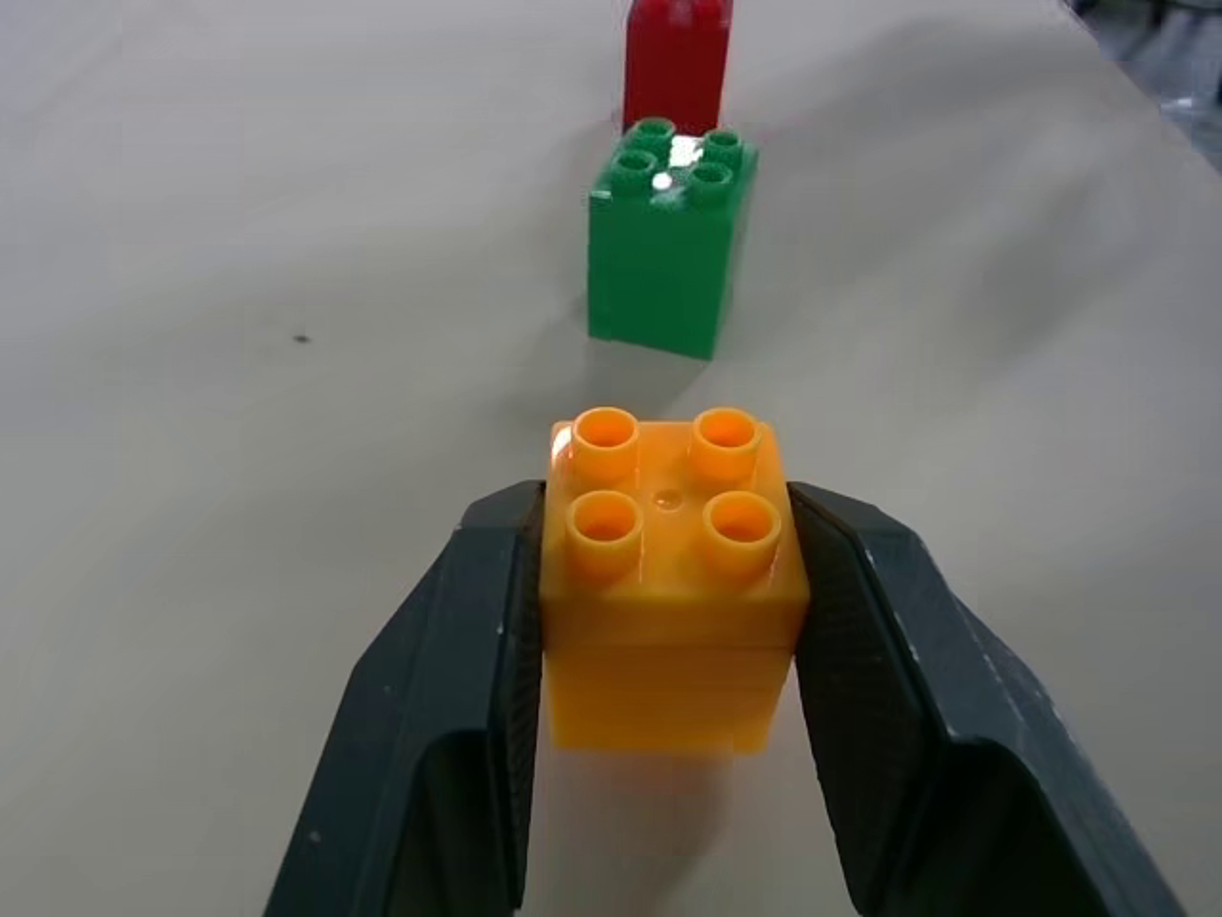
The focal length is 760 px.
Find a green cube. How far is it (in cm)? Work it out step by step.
Position in the image: (671, 239)
Opposite edges: (641, 342), (682, 135)
Span in the image = √((682 - 641)² + (342 - 135)²) = 211 px
Actual span ≈ 4.6 cm
Depth = focal length × actual span / span in the image = 760 × 4.6 / 211 = 16.6 cm
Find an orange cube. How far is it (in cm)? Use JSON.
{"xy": [671, 583], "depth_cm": 8.4}
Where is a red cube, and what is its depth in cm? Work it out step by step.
Position in the image: (678, 62)
Opposite edges: (625, 65), (725, 69)
Span in the image = √((725 - 625)² + (69 - 65)²) = 100 px
Actual span ≈ 2.8 cm
Depth = focal length × actual span / span in the image = 760 × 2.8 / 100 = 21.3 cm
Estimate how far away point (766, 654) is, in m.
0.090
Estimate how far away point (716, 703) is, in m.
0.100
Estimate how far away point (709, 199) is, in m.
0.150
